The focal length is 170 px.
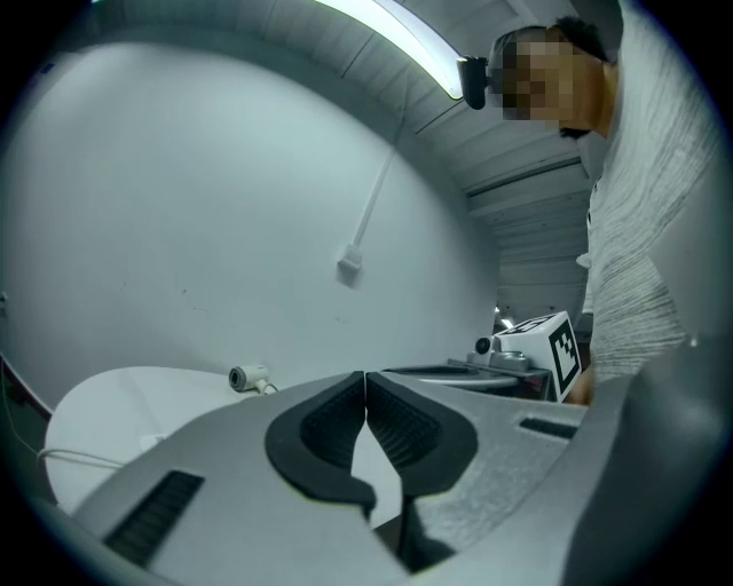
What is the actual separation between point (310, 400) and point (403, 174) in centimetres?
104.8

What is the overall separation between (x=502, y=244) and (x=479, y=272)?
2.495 feet

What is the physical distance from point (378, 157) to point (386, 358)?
98.7cm

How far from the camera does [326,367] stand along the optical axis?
2.063 feet

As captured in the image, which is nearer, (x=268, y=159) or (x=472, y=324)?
(x=268, y=159)

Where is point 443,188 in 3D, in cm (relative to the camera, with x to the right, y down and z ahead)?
(54.8, -71.9, 103.6)

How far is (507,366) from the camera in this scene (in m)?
0.11

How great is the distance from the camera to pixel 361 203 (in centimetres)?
68.9

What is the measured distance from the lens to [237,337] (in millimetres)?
467

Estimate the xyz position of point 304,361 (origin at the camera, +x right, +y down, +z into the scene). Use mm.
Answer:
(-220, 253, 584)

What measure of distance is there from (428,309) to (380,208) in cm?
59.3

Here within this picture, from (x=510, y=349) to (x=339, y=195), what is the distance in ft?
2.33

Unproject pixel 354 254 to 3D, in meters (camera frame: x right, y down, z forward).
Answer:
(-0.039, -0.139, 0.639)

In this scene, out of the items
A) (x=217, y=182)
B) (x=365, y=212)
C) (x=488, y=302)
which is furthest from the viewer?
(x=488, y=302)

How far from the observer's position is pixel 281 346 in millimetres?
542

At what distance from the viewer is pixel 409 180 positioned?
0.85 m

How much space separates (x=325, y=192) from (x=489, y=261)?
5.291 feet

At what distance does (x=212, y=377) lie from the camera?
37.6 cm

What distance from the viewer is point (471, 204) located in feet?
4.08

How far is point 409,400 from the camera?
71 millimetres

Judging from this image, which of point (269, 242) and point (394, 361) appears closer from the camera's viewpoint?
point (269, 242)

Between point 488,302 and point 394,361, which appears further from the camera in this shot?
point 488,302

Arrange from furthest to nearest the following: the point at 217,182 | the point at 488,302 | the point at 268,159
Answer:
the point at 488,302
the point at 268,159
the point at 217,182
